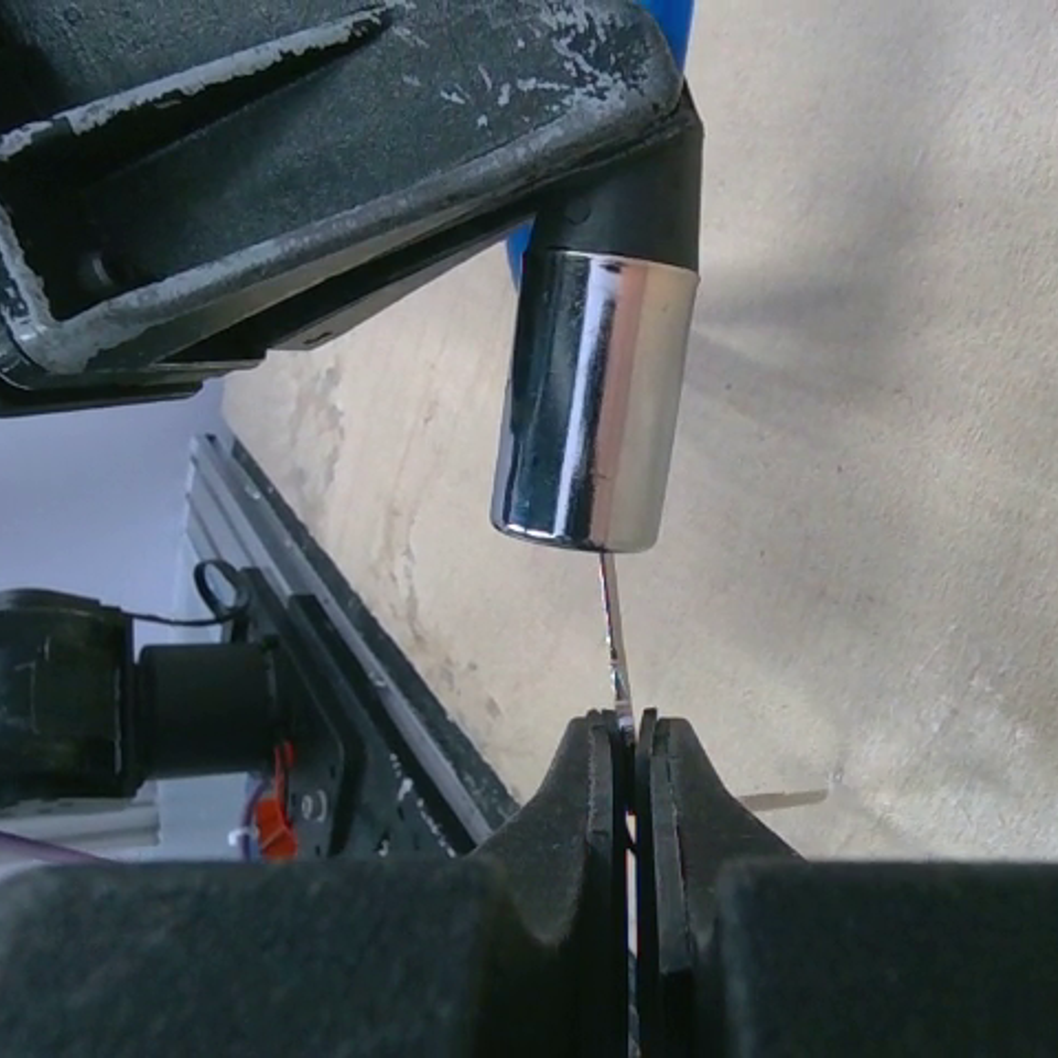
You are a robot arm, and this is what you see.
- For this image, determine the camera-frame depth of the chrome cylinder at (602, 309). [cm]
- 12.3 cm
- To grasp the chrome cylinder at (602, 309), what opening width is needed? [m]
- 0.023 m
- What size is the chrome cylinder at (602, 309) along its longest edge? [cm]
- 3.8 cm
